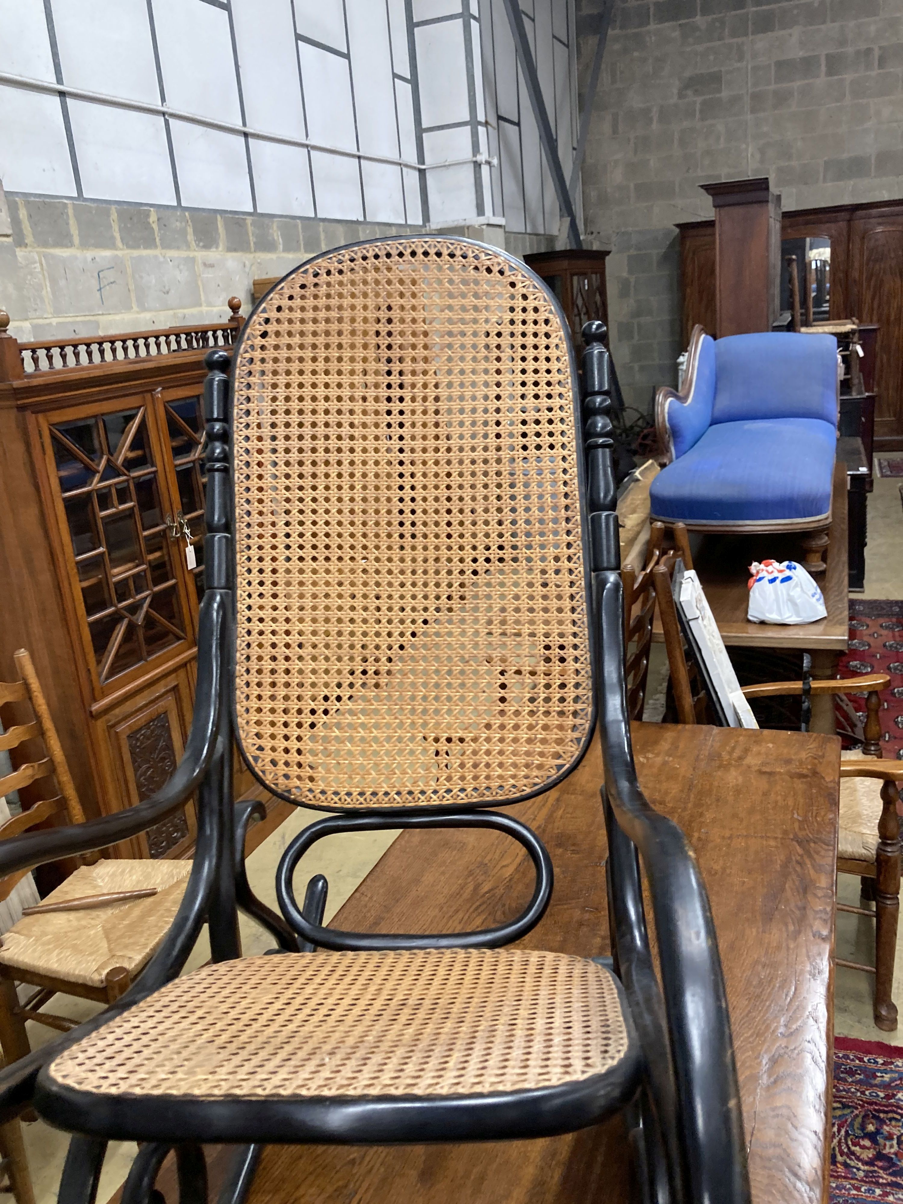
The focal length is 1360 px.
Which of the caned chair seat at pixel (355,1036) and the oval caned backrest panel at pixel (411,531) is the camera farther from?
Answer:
the oval caned backrest panel
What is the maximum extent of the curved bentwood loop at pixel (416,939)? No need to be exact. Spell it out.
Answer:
one foot
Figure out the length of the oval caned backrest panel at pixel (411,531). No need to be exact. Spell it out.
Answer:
two feet
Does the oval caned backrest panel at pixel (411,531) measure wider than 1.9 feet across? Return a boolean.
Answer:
false
